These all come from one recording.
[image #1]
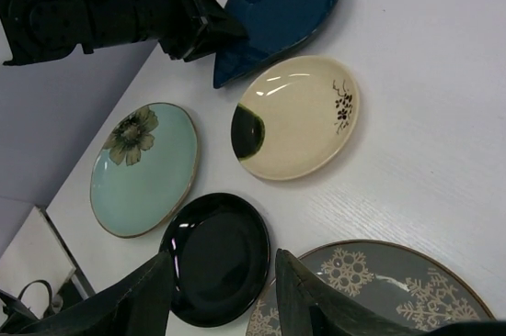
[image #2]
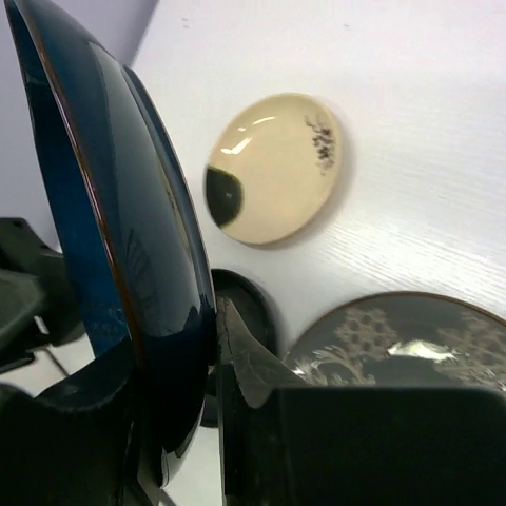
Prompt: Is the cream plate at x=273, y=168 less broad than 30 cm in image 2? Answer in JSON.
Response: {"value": true}

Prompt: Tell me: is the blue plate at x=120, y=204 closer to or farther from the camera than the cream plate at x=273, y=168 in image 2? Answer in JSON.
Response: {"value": "closer"}

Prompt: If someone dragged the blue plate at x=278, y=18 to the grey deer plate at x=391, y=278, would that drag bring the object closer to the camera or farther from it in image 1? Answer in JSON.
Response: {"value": "closer"}

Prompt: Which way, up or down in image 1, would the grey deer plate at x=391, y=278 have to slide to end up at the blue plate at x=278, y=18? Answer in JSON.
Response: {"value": "up"}

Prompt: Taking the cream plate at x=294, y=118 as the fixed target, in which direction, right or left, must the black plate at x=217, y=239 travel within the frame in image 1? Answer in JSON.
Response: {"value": "right"}

